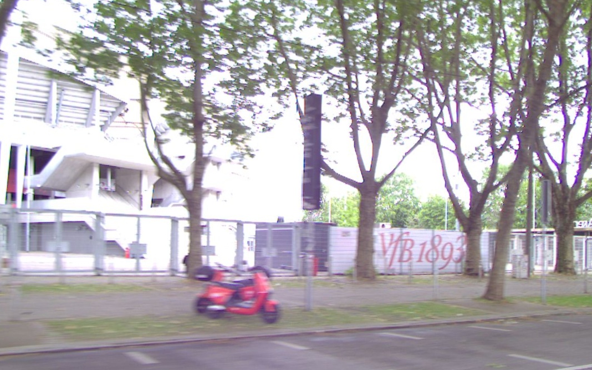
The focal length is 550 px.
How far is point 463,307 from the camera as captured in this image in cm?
1385

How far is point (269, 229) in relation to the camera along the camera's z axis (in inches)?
1053

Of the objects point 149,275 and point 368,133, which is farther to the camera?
point 368,133

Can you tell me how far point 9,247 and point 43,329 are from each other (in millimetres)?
13236

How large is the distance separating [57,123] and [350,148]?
2516 inches

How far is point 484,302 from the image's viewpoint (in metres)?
14.9

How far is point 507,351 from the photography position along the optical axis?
8.05 meters

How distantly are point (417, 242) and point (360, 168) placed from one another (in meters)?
11.3

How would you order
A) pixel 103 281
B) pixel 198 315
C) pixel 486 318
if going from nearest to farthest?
pixel 198 315 → pixel 486 318 → pixel 103 281

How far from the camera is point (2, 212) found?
20412mm

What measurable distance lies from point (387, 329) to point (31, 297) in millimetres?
8765

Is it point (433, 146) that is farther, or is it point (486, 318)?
point (433, 146)

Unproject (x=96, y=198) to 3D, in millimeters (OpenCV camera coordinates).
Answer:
(-23340, 1510, 63051)

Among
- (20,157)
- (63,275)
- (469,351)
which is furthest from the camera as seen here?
(20,157)

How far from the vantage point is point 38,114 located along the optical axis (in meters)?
74.6

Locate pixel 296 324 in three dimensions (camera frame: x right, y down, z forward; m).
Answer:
(0.02, 2.59, 10.41)

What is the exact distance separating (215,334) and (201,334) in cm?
192

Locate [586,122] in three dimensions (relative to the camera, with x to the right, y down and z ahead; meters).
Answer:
(14.28, -2.88, 28.06)

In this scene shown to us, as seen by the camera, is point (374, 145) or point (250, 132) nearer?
point (374, 145)

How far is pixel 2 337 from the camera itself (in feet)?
26.6

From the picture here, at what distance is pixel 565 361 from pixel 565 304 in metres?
8.69

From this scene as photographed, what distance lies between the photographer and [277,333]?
9.69 m

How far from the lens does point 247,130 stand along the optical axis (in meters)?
24.3
